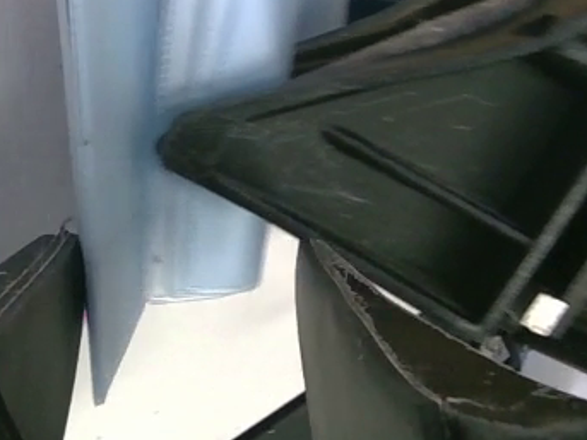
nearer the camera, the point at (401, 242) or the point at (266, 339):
the point at (401, 242)
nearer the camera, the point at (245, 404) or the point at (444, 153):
the point at (444, 153)
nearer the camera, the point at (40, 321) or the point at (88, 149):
the point at (40, 321)
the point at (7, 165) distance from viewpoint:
15.9cm
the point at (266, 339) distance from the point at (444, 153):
13.8cm
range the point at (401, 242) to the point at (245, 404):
13.9cm
